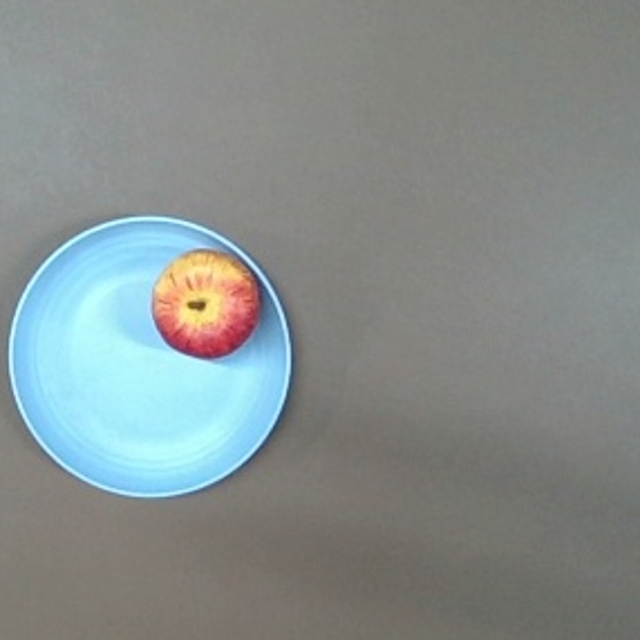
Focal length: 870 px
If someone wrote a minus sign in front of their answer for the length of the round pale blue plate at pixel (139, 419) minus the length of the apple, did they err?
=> Yes.
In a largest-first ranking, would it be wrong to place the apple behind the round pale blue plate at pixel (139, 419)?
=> No.
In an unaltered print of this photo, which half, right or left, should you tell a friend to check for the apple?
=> Left.
